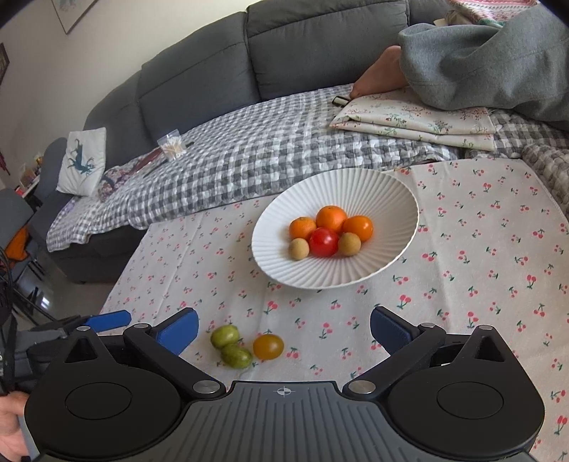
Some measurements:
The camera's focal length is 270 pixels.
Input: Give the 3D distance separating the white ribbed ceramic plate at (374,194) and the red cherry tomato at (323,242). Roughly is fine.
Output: 4 inches
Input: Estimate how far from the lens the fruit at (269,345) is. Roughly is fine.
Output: 10 inches
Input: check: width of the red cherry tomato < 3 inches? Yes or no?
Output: yes
